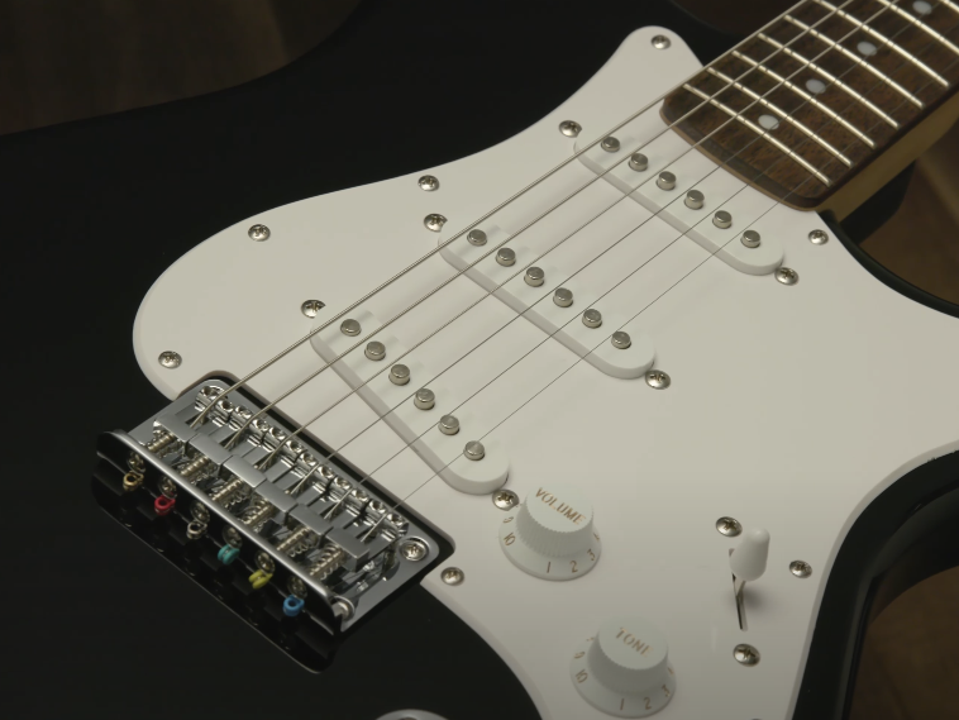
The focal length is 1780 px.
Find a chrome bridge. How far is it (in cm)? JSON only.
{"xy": [265, 511], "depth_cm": 44.9}
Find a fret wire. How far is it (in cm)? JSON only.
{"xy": [806, 98], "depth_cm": 59.6}
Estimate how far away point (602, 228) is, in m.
0.546
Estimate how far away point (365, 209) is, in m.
0.534
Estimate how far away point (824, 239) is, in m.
0.557
